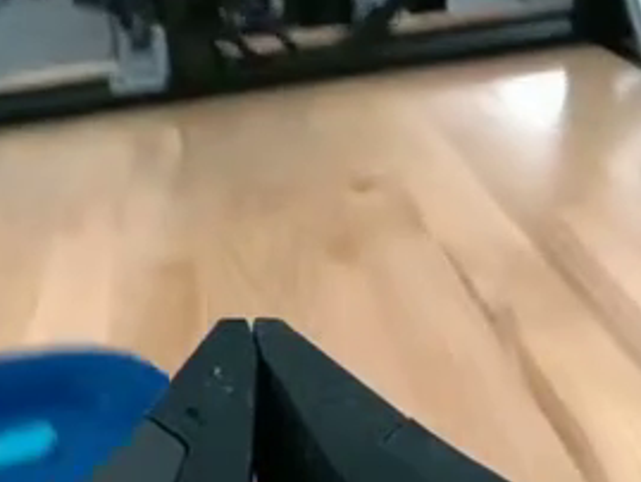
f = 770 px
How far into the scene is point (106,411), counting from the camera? The depth of point (106,411) is 348 millimeters.
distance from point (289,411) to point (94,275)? The real-world distance between point (289,411) and point (94,275) is approximately 406 millimeters.
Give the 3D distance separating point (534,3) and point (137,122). The real-world distance between point (534,3) and point (137,122) is approximately 434 millimeters.
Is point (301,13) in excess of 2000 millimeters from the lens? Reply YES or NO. NO.
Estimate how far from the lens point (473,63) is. From the viewpoint of this photo, point (473,63) is 753 millimeters away.
